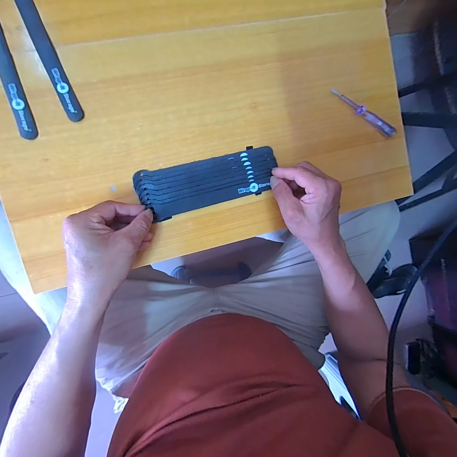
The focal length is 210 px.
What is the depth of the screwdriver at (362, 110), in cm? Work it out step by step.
Edges: (330, 89), (394, 135)
Real span across the view: about 12.2 cm
Span in the image = sqrt((394 - 330)^2 + (135 - 89)^2) = 79 px
Depth = focal length * real span / span in the image = 210 * 12.2 / 79 = 32.4 cm
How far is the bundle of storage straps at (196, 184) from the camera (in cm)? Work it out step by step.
Edges: (136, 195), (277, 165)
Real span across the view: about 20.6 cm
Span in the image = sqrt((277 - 136)^2 + (195 - 165)^2) = 144 px
Depth = focal length * real span / span in the image = 210 * 20.6 / 144 = 30.0 cm
